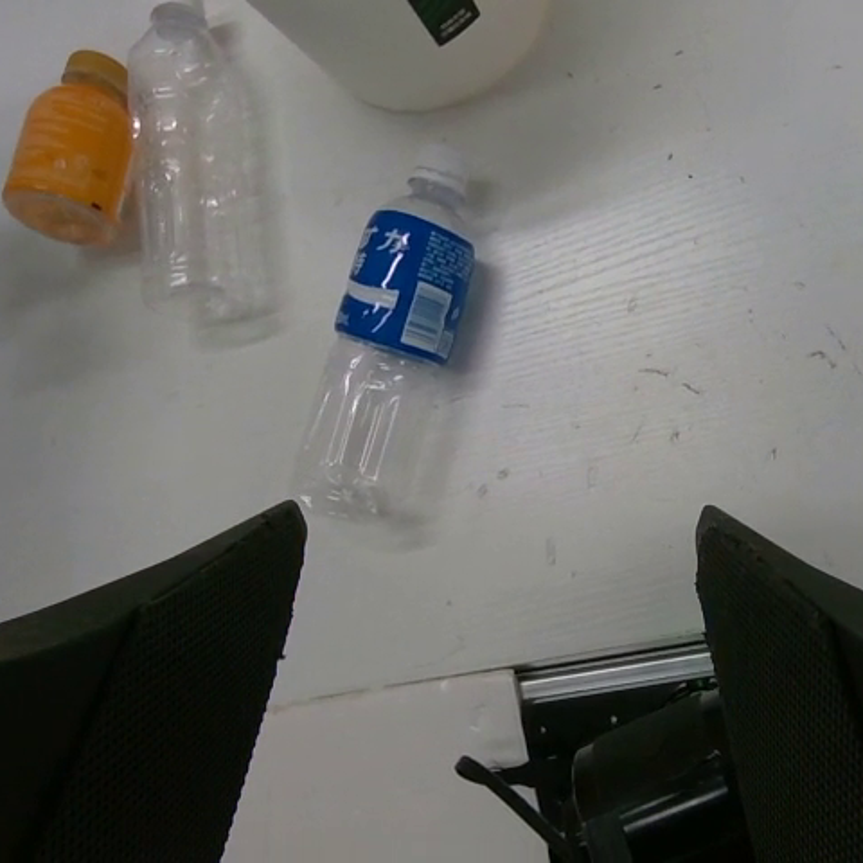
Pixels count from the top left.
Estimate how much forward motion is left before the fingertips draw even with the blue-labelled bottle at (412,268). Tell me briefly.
Looks like 0.214 m.
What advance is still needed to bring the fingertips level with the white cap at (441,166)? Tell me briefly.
Around 0.271 m to go.
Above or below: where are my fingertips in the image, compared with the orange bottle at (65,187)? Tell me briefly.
The fingertips appear below the orange bottle at (65,187) in the image.
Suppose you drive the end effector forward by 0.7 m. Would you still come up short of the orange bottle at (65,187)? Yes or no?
No.
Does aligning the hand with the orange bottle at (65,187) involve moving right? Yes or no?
No.
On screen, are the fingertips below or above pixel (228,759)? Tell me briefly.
The fingertips appear above pixel (228,759) in the photo.
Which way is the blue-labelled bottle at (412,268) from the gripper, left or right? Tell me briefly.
Hmm, left.
